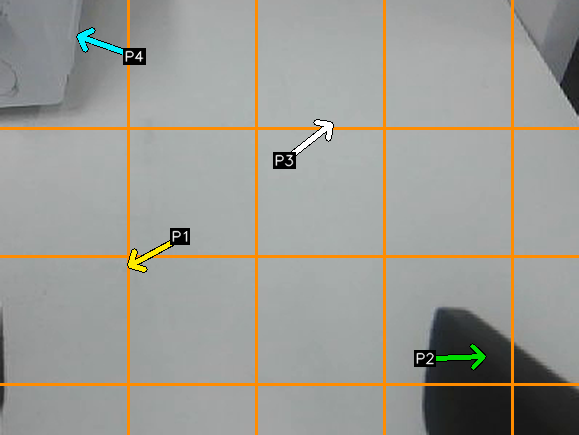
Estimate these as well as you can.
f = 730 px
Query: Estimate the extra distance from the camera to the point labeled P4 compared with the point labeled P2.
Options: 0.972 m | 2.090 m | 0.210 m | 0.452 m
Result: 0.452 m
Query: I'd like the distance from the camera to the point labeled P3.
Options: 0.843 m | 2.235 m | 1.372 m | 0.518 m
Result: 0.518 m
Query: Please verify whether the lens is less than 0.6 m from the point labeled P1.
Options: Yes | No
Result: Yes
